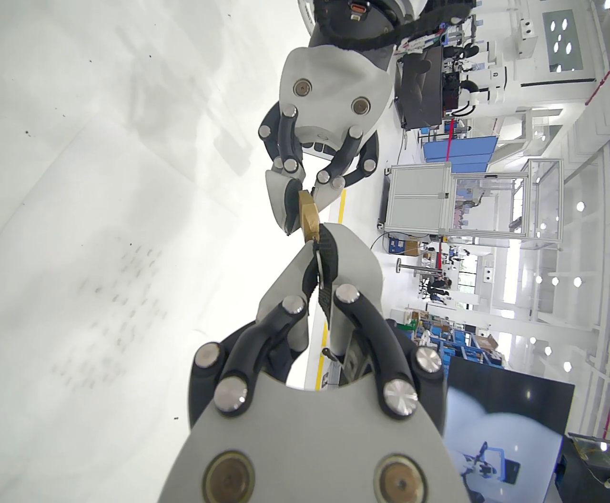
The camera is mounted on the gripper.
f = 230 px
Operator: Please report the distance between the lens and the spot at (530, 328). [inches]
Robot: It's 215.8in away.
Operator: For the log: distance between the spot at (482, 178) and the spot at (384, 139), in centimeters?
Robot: 132.8cm
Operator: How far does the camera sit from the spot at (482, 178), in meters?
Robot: Somewhere near 2.608m.
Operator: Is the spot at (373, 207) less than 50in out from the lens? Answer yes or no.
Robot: no
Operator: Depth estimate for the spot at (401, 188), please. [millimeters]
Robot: 3023mm from the camera.
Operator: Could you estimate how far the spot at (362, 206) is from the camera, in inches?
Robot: Around 102.9in.
